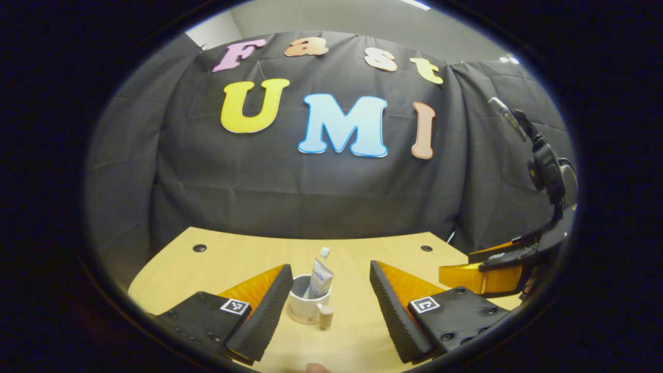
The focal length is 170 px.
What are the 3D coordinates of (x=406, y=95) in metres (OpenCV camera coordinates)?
(0.413, -0.600, 0.711)

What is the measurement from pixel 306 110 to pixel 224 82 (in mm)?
563

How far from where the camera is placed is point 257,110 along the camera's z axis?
26.60 inches

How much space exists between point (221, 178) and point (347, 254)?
0.701m

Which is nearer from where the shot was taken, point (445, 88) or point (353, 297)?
point (353, 297)

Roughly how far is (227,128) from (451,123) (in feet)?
4.231

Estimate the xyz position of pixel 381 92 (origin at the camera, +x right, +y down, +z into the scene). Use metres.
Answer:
(0.257, -0.573, 0.697)

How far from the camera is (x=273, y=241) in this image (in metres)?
0.623

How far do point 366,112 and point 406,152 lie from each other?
0.304m

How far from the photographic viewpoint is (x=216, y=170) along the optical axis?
0.675 meters

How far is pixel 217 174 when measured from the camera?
26.75 inches

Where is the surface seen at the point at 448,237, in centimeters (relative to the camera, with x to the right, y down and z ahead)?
(82.2, 37.6, 91.3)

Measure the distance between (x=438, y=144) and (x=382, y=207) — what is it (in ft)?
1.777

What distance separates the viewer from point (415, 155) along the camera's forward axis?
0.767 meters

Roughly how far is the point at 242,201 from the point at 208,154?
0.337m

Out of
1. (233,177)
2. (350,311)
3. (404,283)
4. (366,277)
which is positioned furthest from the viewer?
(233,177)

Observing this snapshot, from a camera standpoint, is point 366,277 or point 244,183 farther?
point 244,183

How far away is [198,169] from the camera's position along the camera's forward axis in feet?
2.131

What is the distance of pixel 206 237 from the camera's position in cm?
52.3

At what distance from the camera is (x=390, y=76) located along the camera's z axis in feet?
2.212

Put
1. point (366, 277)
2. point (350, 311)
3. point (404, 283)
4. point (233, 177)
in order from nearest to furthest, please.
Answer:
1. point (404, 283)
2. point (350, 311)
3. point (366, 277)
4. point (233, 177)

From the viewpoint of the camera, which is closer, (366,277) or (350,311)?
(350,311)

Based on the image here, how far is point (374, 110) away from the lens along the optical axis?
28.20 inches
